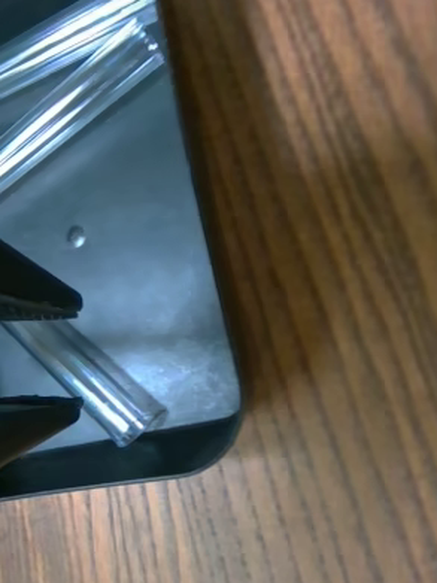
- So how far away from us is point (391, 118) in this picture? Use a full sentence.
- From where the picture was taken, point (391, 118) is about 165 millimetres away.
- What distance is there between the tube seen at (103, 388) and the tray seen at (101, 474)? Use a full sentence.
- In the real scene, the tube seen at (103, 388) and the tray seen at (101, 474) are separated by 33 millimetres, point to point.
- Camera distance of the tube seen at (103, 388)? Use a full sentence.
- From the look of it, the tube seen at (103, 388) is 181 millimetres from the camera.
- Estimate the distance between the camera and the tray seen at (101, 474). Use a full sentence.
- Seen from the camera, the tray seen at (101, 474) lies at a depth of 161 millimetres.
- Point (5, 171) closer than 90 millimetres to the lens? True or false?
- false
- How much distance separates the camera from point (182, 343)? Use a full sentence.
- Point (182, 343) is at a depth of 175 millimetres.
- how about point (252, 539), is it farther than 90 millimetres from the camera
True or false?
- true
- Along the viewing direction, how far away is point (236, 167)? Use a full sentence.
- The depth of point (236, 167) is 178 millimetres.
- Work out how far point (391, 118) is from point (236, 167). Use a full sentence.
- Taking depth into account, point (391, 118) and point (236, 167) are 51 millimetres apart.
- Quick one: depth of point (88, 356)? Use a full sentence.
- The distance from the camera to point (88, 356) is 185 millimetres.
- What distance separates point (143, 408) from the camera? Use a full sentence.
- The depth of point (143, 408) is 176 millimetres.
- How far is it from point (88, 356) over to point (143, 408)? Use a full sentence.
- The real-world distance between point (88, 356) and point (143, 408) is approximately 30 millimetres.
